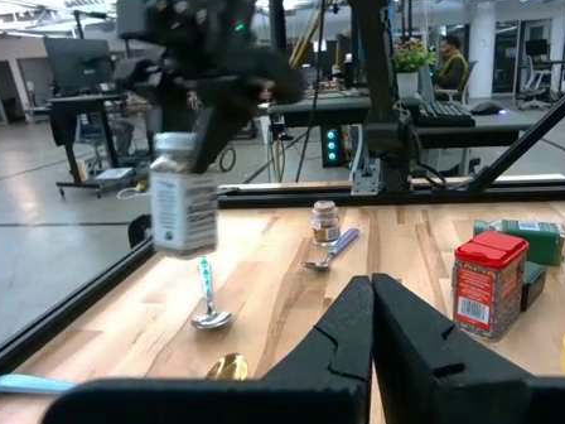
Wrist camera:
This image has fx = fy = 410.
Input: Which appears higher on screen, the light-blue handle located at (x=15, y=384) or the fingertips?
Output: the fingertips
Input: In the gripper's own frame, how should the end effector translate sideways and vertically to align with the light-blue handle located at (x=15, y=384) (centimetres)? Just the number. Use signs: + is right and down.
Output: (-28.0, 19.3)
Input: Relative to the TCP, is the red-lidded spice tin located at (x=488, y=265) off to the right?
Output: yes
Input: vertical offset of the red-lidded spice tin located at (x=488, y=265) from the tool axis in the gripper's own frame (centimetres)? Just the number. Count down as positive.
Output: 10.0
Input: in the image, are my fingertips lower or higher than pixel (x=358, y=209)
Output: lower
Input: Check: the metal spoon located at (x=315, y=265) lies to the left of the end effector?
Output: yes
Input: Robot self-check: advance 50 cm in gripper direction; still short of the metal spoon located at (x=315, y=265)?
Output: no
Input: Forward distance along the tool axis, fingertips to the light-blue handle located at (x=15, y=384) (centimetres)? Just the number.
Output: 17.8
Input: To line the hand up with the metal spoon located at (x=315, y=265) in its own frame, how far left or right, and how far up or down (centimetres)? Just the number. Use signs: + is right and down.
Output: (-3.1, 17.6)
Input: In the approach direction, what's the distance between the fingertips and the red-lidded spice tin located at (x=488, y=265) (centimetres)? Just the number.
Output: 21.7
